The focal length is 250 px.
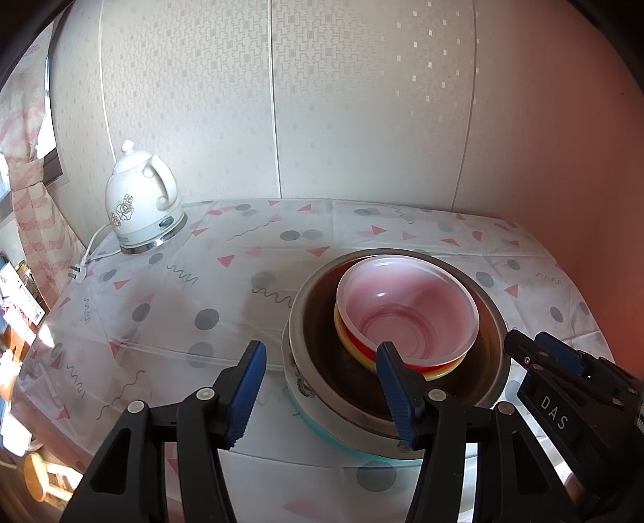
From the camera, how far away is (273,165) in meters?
0.445

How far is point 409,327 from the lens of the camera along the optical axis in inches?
8.86

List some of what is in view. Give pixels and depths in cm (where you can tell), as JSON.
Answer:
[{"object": "translucent pink bowl", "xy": [407, 305], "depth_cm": 23.1}, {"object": "white electric kettle", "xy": [141, 200], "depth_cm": 31.2}, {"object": "metal bowl", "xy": [322, 322], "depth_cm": 18.3}, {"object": "white patterned bowl", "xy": [298, 374]}, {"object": "teal plate", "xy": [333, 438]}, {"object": "patterned tablecloth", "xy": [181, 302], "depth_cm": 27.5}]

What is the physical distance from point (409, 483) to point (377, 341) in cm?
13.3

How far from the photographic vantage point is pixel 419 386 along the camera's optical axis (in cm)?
7.9

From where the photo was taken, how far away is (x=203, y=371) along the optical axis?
0.210 meters

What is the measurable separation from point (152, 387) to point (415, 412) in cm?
24.3

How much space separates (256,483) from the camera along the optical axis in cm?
13.8

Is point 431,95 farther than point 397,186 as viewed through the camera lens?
No

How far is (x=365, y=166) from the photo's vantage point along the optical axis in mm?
450

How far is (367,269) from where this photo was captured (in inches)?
8.20

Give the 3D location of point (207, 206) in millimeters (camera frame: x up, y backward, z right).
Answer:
(158, -467, -238)

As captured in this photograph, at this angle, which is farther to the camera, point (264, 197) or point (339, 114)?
point (264, 197)

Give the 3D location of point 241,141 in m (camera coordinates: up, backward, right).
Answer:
(0.269, -0.404, -0.152)

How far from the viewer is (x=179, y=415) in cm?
5.9

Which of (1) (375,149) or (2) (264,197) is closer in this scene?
(1) (375,149)

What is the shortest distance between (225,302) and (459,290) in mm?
250

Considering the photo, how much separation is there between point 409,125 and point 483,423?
1.617 ft
